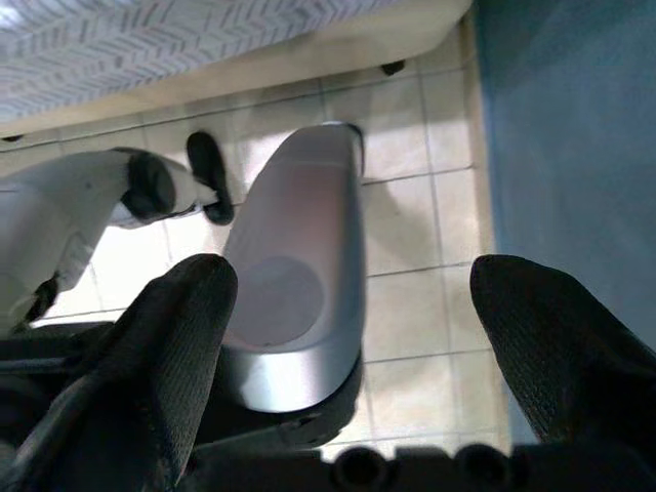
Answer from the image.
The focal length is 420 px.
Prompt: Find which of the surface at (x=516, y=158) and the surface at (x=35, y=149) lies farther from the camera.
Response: the surface at (x=35, y=149)

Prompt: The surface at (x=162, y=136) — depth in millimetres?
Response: 735 millimeters

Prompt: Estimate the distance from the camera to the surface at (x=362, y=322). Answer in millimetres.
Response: 193 millimeters

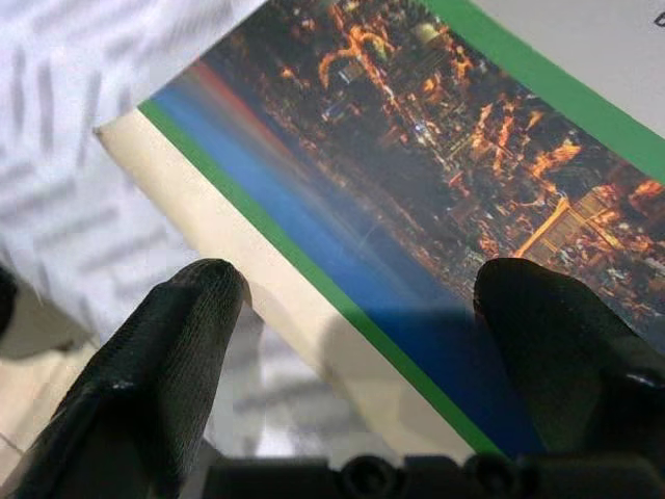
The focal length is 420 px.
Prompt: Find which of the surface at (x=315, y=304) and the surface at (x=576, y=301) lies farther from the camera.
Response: the surface at (x=315, y=304)

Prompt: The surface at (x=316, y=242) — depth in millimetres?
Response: 110 millimeters

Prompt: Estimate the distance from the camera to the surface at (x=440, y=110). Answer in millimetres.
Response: 117 millimeters

